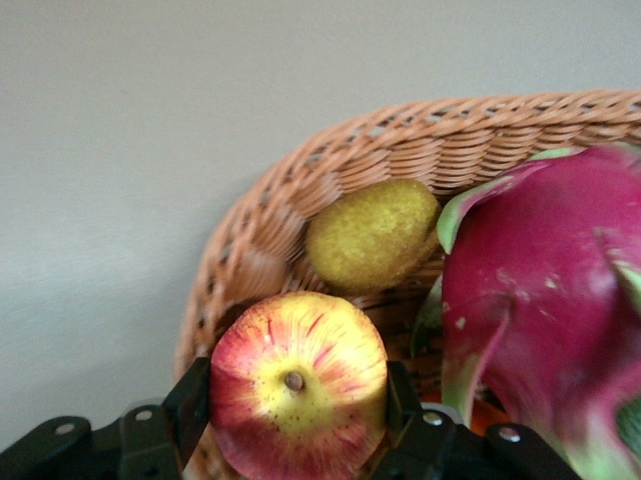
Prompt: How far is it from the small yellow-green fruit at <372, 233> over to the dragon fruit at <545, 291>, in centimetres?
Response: approx. 7.0 centimeters

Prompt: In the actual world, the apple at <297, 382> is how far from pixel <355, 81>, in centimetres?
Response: approx. 18.2 centimeters

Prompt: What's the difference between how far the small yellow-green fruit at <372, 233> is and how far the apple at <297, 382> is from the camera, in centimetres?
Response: approx. 3.7 centimeters

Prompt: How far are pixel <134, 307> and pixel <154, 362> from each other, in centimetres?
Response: approx. 3.4 centimeters

